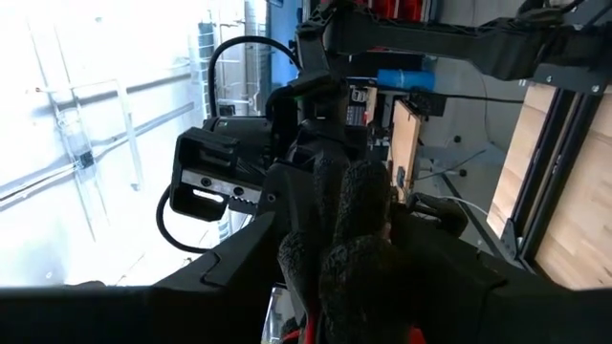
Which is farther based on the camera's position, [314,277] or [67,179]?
[67,179]

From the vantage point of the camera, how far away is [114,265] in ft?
9.683

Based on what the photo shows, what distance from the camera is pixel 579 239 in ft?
1.535

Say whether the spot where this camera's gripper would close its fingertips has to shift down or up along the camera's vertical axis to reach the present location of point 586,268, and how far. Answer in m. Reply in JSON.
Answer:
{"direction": "down", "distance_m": 0.118}

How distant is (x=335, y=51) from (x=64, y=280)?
3.018 m

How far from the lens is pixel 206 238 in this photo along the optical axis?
403.6cm

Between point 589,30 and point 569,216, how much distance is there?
0.909ft

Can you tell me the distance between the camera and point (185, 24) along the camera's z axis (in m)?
3.536

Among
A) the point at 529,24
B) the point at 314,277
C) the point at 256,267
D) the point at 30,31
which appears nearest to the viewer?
the point at 256,267

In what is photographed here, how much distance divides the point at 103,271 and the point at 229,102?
8.398ft

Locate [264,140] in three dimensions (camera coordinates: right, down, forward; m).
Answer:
(-0.037, -0.028, 0.260)

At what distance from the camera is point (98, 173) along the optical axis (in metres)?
2.631

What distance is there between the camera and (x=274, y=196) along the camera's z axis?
0.173 meters

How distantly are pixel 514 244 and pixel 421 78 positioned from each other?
12.765 feet

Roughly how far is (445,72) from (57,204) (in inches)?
161.01

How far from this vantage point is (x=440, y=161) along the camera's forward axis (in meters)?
3.181

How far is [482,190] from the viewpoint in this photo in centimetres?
252.3

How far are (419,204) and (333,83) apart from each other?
154 mm

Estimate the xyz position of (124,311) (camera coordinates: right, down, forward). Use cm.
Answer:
(-2.1, 1.6, 3.5)

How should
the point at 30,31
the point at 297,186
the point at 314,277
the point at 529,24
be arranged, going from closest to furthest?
the point at 314,277, the point at 297,186, the point at 529,24, the point at 30,31

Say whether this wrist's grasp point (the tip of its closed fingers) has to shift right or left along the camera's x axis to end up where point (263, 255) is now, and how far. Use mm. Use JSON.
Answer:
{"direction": "left", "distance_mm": 23}

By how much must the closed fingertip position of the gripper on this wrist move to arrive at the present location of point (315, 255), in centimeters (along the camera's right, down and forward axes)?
(-0.7, 1.5, 2.1)

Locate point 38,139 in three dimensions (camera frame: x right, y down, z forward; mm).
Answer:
(-1908, -254, 2166)

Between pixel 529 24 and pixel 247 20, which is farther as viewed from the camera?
pixel 247 20

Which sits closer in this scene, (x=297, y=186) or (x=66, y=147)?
(x=297, y=186)

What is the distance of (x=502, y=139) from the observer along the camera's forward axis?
228.9 cm

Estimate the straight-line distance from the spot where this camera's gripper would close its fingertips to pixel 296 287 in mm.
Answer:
34
